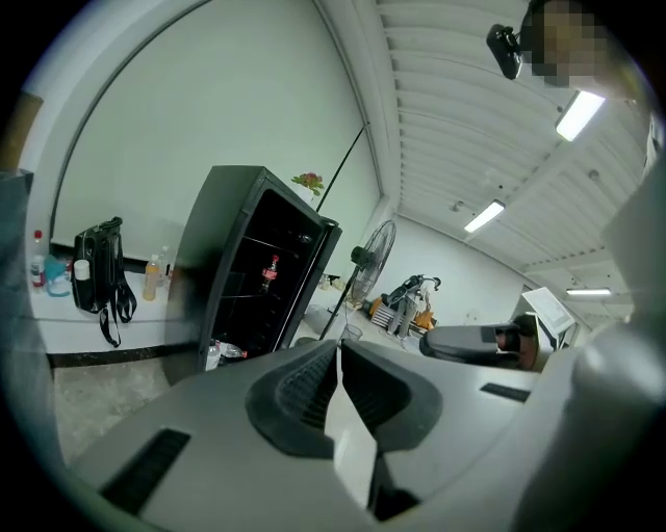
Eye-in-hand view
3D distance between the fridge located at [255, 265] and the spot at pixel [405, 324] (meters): 3.2
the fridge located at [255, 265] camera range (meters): 0.7
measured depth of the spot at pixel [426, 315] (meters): 3.1
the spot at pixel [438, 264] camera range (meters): 3.5
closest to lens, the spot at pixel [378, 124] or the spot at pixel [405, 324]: spot at pixel [378, 124]
